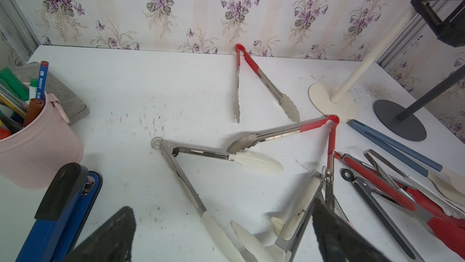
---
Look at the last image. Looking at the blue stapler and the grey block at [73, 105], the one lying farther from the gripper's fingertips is the grey block.
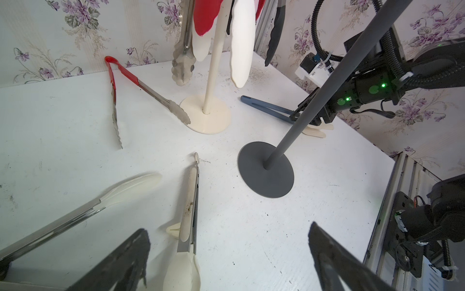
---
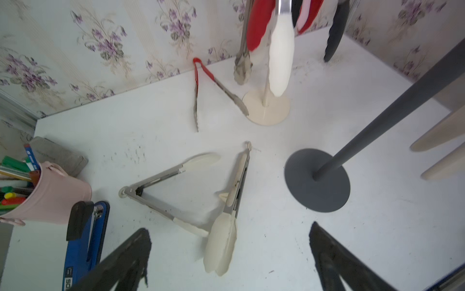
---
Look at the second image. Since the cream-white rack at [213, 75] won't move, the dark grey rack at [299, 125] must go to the left in the image to meet it.
